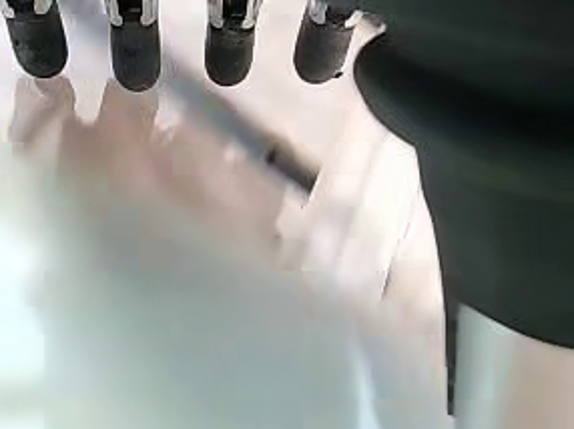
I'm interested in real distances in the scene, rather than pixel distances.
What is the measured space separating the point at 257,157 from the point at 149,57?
0.240 ft

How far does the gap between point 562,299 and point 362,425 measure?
14.5 cm

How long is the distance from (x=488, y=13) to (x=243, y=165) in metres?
0.162

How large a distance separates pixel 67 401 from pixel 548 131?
140 mm

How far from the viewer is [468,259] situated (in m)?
0.082

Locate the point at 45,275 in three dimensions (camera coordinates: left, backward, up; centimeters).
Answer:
(6.6, -16.5, -1.7)

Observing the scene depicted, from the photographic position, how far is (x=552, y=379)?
0.277ft

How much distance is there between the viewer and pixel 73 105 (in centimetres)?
18.2

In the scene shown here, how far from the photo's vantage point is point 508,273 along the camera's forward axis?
0.260ft

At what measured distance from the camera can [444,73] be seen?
0.220 feet

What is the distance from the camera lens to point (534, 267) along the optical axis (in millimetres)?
77

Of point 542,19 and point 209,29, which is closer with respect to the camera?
point 542,19

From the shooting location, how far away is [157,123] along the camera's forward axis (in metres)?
0.199

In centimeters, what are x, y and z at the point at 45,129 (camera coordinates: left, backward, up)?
(7.1, -17.5, 2.5)

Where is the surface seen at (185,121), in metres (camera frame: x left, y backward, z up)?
(0.034, -0.206, 0.031)

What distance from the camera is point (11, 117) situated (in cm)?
16.9

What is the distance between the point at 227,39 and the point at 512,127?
0.105 metres

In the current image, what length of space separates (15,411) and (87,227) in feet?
0.176

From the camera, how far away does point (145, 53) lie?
0.504 ft
